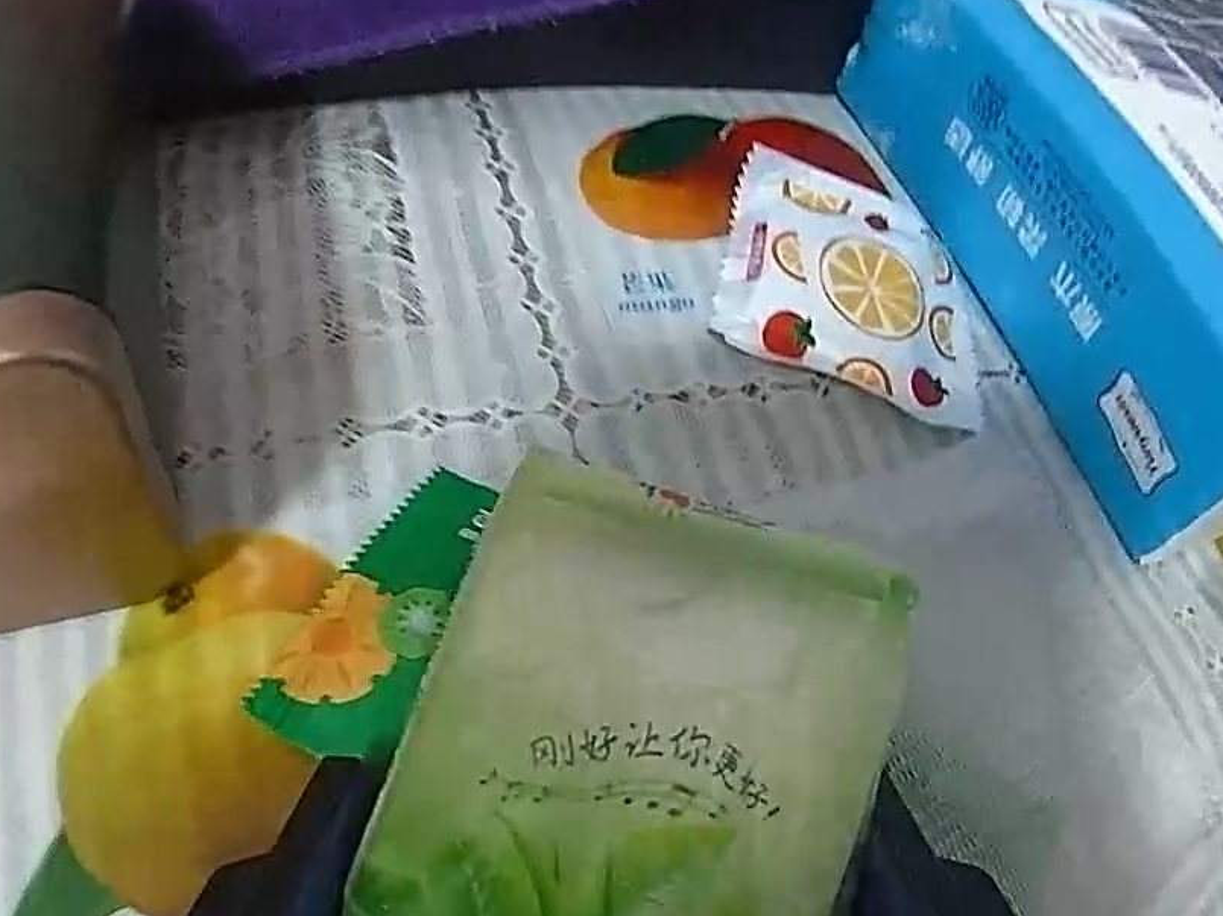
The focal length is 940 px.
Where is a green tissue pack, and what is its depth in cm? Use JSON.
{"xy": [602, 872], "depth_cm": 9.4}
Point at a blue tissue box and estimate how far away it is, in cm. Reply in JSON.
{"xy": [1210, 365], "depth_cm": 14.8}
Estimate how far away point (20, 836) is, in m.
0.116
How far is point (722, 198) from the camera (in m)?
0.209
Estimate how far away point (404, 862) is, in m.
0.095
